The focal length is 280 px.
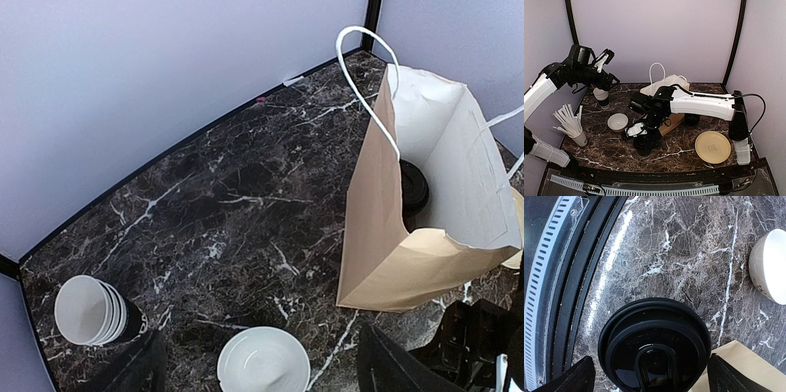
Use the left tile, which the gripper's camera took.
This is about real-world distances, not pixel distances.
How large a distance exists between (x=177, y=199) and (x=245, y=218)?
5.39 inches

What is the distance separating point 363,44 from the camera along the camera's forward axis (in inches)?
30.74

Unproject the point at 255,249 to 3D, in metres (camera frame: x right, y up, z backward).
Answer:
(0.000, -0.086, -0.455)

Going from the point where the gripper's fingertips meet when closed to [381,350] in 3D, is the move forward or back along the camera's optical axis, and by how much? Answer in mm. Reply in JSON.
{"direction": "back", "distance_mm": 21}

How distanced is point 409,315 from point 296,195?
28.8 cm

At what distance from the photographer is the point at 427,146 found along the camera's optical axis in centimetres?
34.8

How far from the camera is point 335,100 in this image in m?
0.63

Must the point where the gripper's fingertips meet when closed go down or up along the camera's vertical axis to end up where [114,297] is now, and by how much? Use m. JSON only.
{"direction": "down", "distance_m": 0.074}

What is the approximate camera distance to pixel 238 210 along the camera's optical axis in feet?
1.63

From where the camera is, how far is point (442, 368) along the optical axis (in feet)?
0.57

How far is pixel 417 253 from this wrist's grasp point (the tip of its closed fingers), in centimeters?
14.9

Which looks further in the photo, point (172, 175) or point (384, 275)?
point (172, 175)

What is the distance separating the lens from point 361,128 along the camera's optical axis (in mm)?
576

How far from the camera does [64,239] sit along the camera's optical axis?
0.49m

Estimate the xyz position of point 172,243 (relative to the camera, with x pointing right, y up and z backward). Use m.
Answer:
(-0.145, -0.081, -0.472)

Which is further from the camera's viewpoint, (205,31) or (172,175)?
(172,175)

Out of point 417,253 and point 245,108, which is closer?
point 417,253

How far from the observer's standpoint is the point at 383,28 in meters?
0.70

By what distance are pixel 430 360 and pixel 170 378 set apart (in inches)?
13.96

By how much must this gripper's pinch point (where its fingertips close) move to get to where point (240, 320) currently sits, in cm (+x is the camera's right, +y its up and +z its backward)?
(-2.5, -13.3, -30.5)

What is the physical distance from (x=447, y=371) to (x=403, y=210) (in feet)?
0.69

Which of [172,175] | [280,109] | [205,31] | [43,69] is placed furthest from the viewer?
[280,109]

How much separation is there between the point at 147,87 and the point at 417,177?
18.77 inches

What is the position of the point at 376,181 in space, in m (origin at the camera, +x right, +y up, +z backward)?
(0.123, 0.016, -0.267)

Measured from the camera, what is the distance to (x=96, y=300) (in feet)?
0.93

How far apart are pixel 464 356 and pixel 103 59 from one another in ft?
1.98

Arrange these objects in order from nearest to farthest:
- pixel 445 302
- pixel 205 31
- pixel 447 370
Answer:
1. pixel 447 370
2. pixel 445 302
3. pixel 205 31
